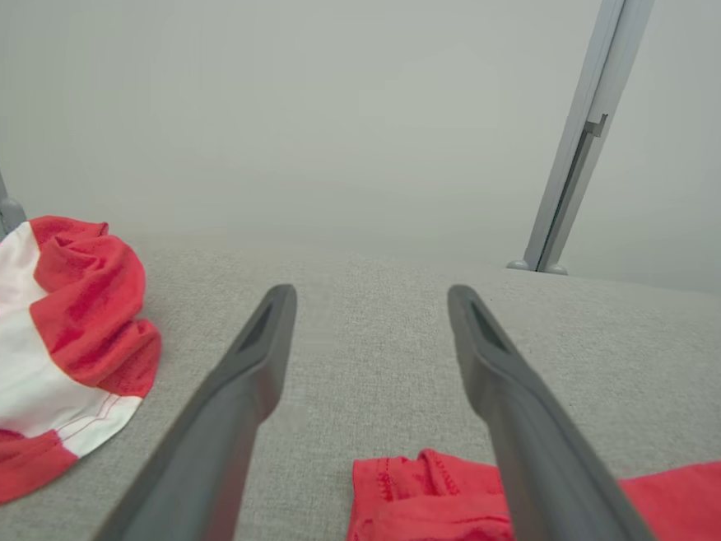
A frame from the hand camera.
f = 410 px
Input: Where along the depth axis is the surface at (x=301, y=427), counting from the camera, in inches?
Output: ~8.7 in
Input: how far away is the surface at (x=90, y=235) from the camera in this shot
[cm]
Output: ~29.0 cm
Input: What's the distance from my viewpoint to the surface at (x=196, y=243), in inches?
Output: ~17.1 in
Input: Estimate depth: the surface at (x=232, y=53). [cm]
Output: ~60.9 cm
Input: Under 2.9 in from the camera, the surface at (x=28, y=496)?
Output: Nope
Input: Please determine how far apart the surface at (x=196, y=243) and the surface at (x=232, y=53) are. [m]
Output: ~0.347 m
